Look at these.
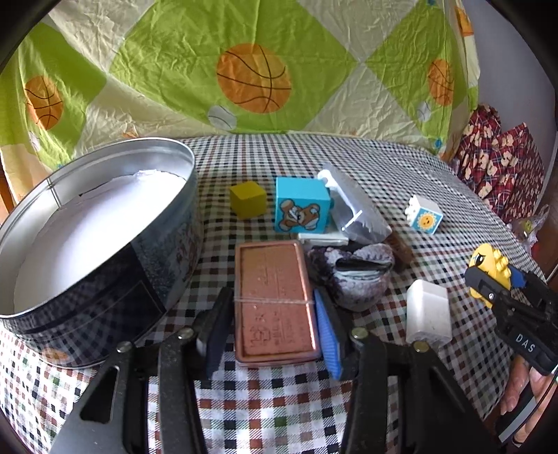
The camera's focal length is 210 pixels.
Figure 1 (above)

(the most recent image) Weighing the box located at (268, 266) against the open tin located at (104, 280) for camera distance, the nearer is the open tin.
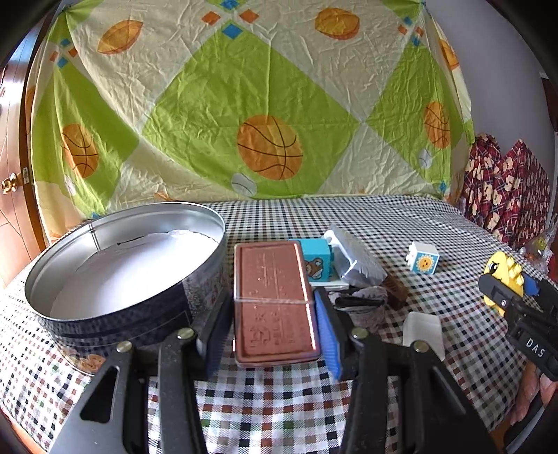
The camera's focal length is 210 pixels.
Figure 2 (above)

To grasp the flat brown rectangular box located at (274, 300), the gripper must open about 41 mm.
